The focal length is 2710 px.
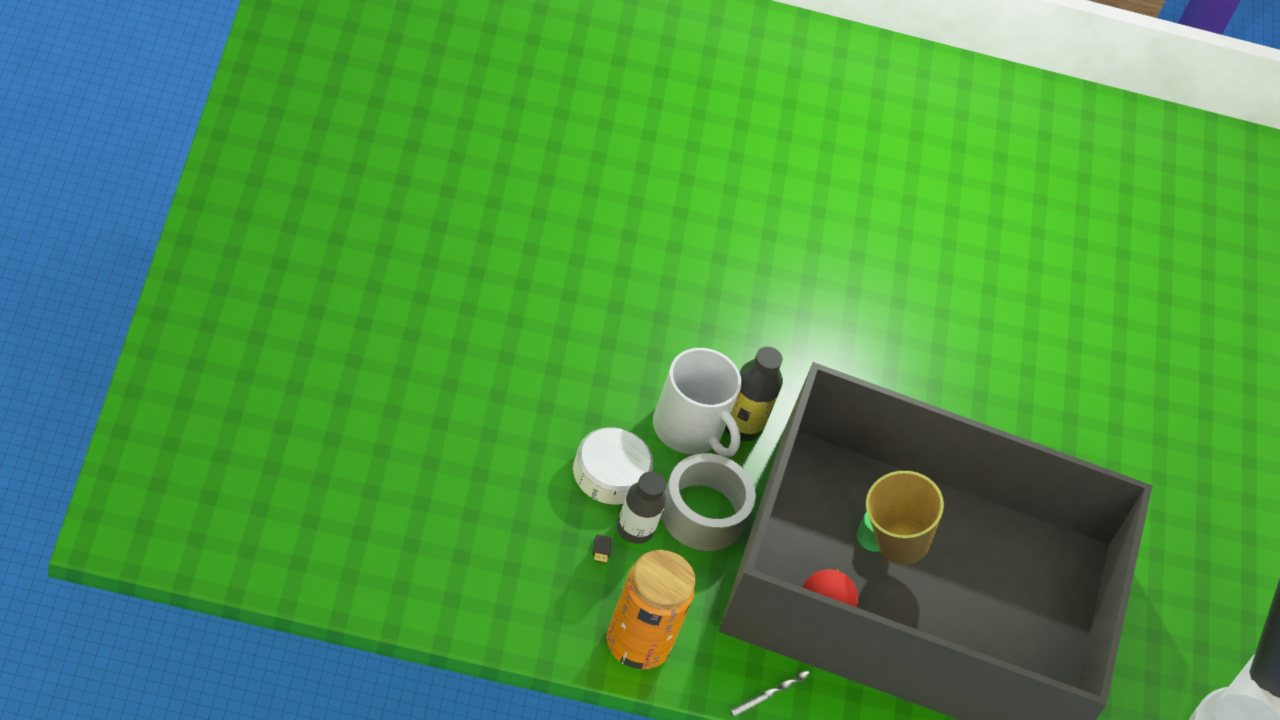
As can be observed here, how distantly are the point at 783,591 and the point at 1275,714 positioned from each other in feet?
1.721

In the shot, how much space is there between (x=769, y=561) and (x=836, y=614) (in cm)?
16.8

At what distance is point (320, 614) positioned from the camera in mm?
2823

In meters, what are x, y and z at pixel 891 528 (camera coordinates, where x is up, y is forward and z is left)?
(-0.186, 2.981, -0.277)

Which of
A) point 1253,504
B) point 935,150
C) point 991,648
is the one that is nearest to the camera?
point 991,648

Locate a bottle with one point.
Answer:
[757, 393]

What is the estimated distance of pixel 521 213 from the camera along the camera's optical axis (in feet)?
10.503

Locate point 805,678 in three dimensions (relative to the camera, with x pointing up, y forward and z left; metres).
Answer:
(-0.340, 2.893, -0.177)

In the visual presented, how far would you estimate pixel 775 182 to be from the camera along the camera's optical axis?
10.868 ft

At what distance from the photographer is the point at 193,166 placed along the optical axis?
3.144 m

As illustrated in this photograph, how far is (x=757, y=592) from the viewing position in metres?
2.835

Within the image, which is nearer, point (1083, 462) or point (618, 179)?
point (1083, 462)

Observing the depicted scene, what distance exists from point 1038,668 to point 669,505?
17.39 inches

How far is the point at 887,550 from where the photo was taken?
9.635ft

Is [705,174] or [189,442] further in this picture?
[705,174]

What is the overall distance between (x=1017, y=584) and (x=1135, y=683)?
0.552ft

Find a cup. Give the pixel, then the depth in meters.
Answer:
(904, 515), 2.982 meters

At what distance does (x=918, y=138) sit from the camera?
3.406m

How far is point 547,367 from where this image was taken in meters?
3.074
